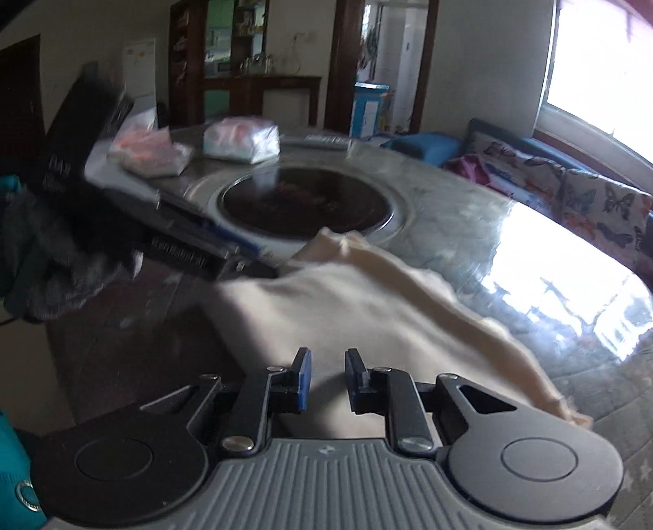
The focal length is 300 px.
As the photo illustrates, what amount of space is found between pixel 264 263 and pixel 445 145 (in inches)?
59.21

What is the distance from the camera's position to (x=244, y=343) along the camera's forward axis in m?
0.172

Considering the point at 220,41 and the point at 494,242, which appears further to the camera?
the point at 220,41

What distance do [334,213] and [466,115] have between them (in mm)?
1807

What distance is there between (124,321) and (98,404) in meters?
0.075

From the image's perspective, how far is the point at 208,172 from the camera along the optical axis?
443mm

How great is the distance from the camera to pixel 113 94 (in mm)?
108

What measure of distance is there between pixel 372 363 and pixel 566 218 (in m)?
1.749

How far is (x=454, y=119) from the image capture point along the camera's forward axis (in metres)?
1.644

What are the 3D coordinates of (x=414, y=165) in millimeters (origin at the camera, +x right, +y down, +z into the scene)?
(174, -240, 564)

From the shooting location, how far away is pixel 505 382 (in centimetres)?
17.1

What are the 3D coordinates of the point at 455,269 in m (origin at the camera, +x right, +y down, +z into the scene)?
(0.132, -0.014, 0.296)

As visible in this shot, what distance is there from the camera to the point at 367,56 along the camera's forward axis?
291.1cm

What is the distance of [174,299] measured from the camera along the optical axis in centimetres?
22.6

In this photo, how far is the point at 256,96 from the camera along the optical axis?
2.039 meters

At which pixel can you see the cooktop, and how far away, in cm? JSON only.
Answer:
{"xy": [304, 202], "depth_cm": 38.4}

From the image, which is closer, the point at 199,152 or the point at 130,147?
the point at 130,147

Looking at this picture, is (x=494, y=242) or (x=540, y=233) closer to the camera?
(x=494, y=242)
